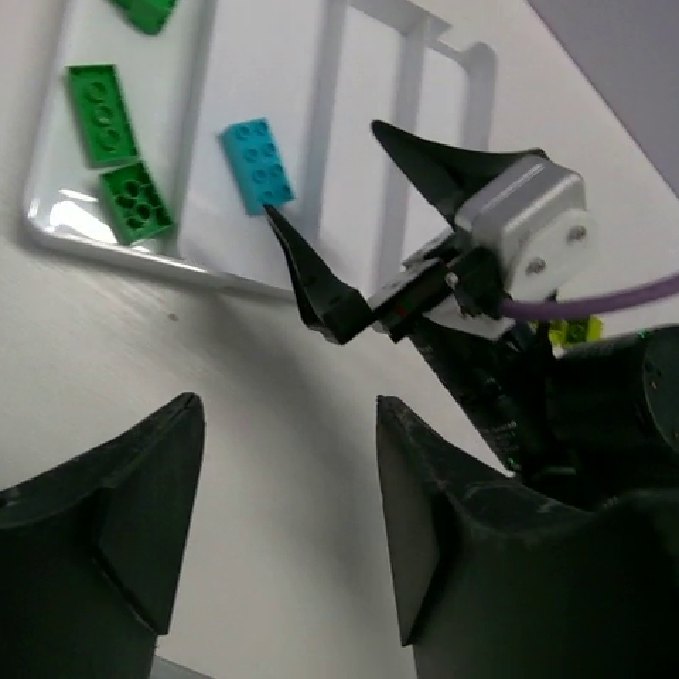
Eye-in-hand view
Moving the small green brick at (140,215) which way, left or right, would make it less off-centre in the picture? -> right
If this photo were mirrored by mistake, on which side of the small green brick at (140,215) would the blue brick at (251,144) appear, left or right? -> left
